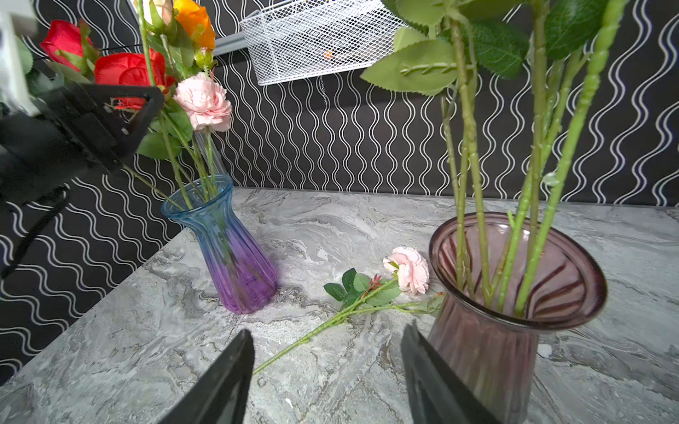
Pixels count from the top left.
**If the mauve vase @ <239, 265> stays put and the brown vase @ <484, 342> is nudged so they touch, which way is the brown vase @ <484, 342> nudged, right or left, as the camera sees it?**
left

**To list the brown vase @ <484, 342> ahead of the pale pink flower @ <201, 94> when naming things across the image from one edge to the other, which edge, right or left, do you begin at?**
right

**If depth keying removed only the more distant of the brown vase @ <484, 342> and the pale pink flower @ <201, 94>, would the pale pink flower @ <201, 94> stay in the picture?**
no

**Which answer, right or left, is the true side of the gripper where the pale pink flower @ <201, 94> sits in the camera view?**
left

